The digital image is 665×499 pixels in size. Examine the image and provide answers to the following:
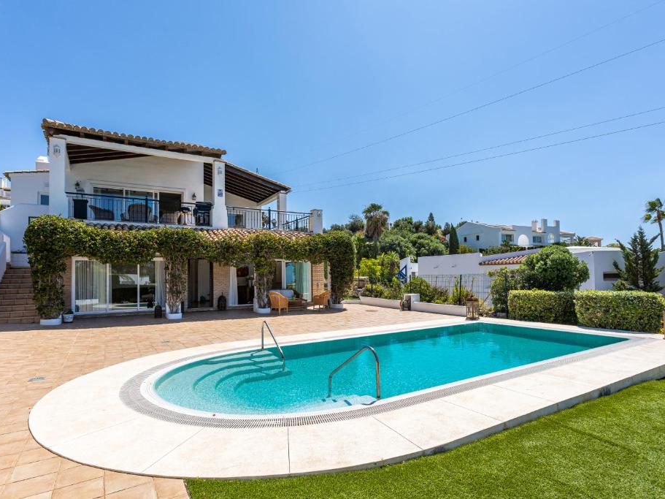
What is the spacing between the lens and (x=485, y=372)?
7794 mm

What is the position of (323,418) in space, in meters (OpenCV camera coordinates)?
(-0.12, 2.23, 4.59)

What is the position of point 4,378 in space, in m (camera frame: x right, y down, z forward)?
(-5.98, 2.37, 6.57)

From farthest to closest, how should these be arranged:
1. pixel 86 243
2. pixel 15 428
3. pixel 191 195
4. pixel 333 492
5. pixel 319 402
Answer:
1. pixel 191 195
2. pixel 86 243
3. pixel 319 402
4. pixel 15 428
5. pixel 333 492

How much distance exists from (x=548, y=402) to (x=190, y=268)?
17.5m

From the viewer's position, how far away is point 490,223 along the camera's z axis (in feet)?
207

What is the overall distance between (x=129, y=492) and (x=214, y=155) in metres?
16.9

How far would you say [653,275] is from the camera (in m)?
11.9

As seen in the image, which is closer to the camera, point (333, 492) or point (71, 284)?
point (333, 492)

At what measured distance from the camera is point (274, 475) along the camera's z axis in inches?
126

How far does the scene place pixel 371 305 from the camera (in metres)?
20.4

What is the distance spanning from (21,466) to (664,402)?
26.6 feet

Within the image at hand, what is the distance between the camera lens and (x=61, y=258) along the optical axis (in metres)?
13.2

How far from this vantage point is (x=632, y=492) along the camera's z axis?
9.52ft

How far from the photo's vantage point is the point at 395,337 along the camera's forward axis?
1119 centimetres

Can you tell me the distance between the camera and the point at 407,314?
52.3 feet

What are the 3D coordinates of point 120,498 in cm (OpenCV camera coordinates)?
(-177, 208, 297)

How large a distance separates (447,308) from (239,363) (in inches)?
424

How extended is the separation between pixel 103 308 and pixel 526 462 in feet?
54.9

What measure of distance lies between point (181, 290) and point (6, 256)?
9.45 metres

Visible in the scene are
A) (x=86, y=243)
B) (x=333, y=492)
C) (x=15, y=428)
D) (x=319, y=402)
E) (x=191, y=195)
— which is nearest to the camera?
(x=333, y=492)

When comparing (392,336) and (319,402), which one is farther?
(392,336)

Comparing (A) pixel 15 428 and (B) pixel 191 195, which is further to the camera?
(B) pixel 191 195
